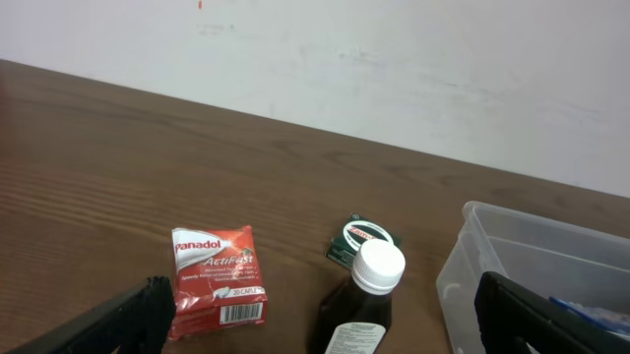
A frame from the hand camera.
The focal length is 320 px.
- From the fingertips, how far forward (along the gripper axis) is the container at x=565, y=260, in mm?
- 183mm
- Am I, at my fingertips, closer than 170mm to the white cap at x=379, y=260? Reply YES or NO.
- YES
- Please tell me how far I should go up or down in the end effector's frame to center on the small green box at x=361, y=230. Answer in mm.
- 133mm down
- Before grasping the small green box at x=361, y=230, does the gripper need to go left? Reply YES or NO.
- NO
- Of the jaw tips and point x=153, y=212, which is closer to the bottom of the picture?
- the jaw tips
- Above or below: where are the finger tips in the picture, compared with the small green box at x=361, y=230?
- below
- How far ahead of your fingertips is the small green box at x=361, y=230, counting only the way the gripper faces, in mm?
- 218mm
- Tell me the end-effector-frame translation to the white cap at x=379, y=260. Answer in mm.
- 38mm right, 58mm down and 82mm forward
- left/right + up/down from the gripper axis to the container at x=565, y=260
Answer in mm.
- 253mm right and 145mm down
